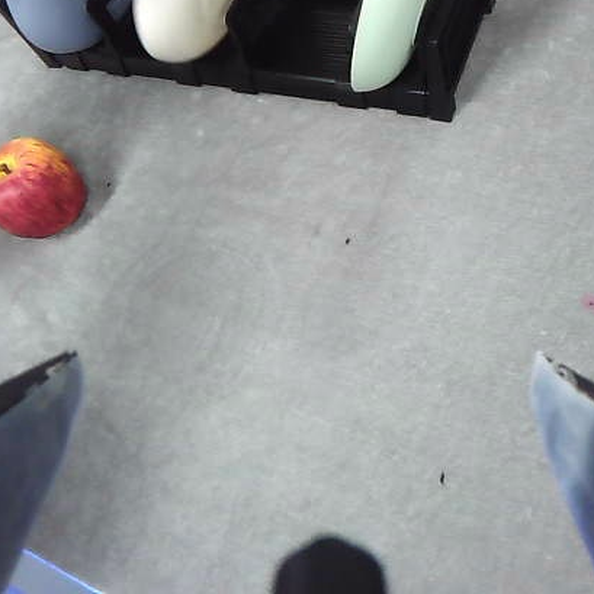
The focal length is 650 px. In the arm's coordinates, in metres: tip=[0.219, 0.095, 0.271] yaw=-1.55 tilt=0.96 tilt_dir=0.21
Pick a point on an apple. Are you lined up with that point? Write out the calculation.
Apple: pixel (29, 188)
Where the gripper would land if lowered straight down: (442, 549)
Gap right in the picture: about -0.268 m
Gap up in the picture: about 0.236 m
Picture right, in the arm's axes = (cos(yaw), sin(yaw)) = (cos(-1.55), sin(-1.55)) = (0.021, -1.000)
Picture up, in the arm's axes = (-sin(yaw), cos(yaw)) = (1.000, 0.021)
Move = gap right * picture right + gap up * picture up = -0.268 * (0.021, -1.000) + 0.236 * (1.000, 0.021) = (0.230, 0.273) m
New position = tip + move = (0.219, 0.095) + (0.230, 0.273) = (0.449, 0.368) m
Length of the move = sqrt(0.230^2 + 0.273^2) = 0.357 m
Lined up (within 0.02 m)? 0.357 >= 0.02, so no
